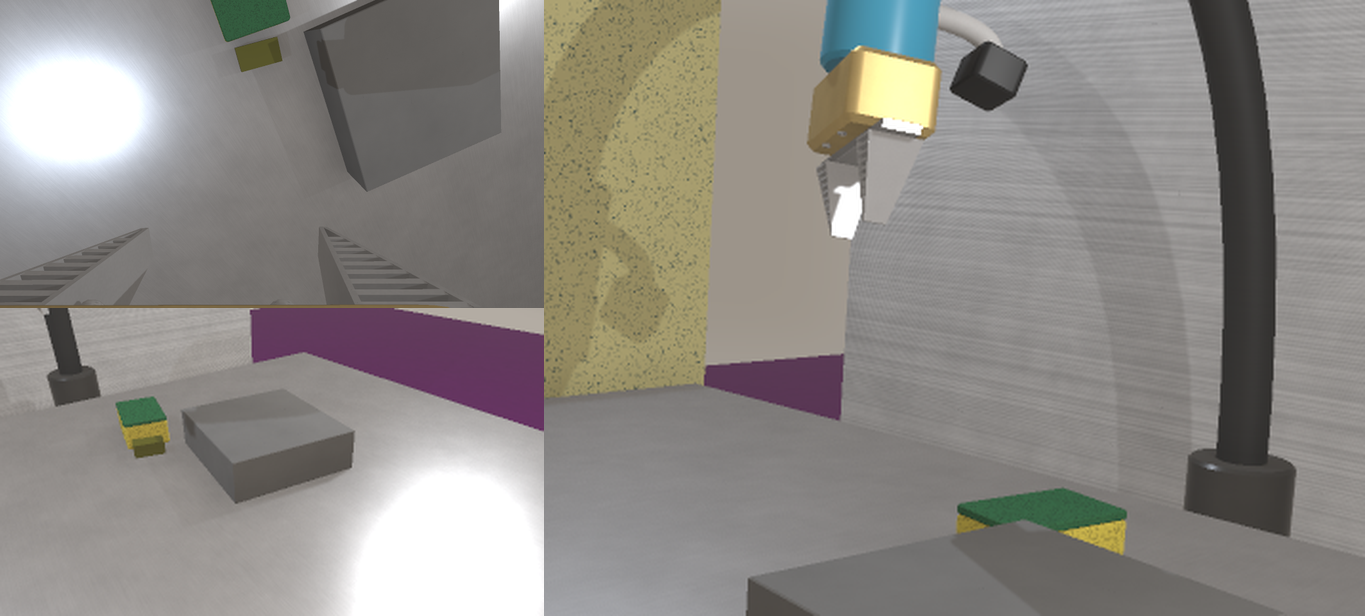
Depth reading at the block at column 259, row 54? 250 millimeters.
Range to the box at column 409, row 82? 249 millimeters.
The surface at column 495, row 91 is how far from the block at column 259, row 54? 243 millimeters.
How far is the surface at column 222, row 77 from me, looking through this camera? 270 millimeters.
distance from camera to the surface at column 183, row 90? 268 millimeters.
